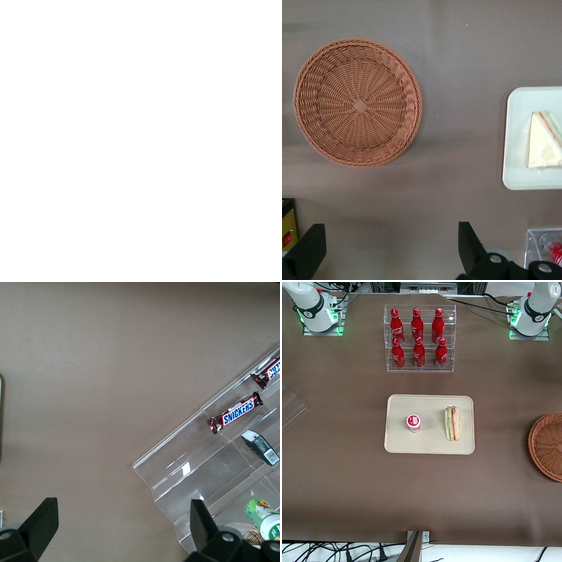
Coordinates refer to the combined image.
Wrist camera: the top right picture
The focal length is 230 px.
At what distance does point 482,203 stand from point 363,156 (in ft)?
1.134

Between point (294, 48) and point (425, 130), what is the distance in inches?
14.74

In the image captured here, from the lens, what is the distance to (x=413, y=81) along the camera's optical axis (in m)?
0.499

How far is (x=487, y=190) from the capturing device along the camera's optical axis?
0.621m

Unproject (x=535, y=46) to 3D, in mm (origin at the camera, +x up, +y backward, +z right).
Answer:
(220, -554, 268)

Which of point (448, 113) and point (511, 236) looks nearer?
point (448, 113)

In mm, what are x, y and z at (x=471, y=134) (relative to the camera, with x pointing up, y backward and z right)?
(13, -589, 127)

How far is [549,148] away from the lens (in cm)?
59.1

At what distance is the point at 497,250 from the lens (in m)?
0.658

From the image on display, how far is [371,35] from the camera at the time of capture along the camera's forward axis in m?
0.529

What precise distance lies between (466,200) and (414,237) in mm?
183

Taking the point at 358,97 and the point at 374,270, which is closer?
the point at 358,97

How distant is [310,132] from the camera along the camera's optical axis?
519 millimetres

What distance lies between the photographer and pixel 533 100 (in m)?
0.576

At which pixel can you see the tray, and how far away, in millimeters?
(522, 169), 612 millimeters

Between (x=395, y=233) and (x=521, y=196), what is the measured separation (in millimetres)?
364

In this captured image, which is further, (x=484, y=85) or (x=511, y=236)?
(x=511, y=236)

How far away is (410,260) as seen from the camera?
0.653 meters

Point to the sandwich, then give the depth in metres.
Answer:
(551,142), 0.584 metres
